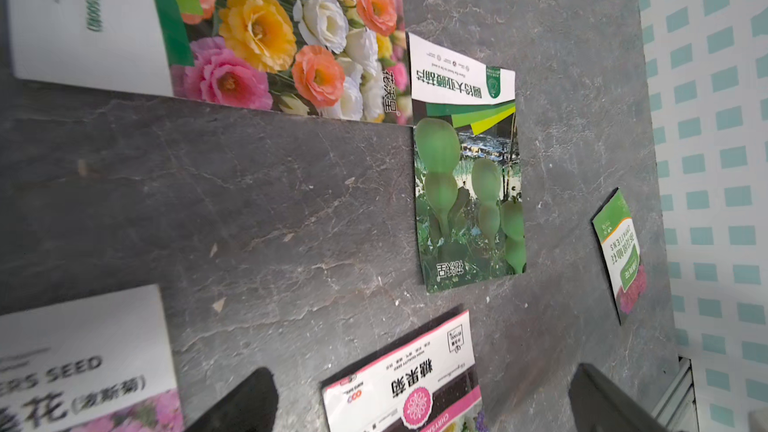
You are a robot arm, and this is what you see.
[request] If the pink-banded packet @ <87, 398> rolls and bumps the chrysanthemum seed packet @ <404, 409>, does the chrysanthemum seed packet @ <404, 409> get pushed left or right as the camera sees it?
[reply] right
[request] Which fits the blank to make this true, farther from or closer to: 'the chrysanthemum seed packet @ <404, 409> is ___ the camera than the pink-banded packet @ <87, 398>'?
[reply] farther from
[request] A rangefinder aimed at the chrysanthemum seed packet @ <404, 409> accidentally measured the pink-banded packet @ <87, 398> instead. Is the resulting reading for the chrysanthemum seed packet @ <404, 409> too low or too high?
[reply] too low
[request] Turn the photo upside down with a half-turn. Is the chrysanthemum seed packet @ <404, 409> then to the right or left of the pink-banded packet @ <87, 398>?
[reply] left
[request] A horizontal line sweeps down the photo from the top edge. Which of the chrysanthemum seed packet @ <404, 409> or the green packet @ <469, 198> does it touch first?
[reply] the green packet
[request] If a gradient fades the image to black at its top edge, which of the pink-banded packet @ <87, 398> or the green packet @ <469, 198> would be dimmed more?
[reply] the green packet
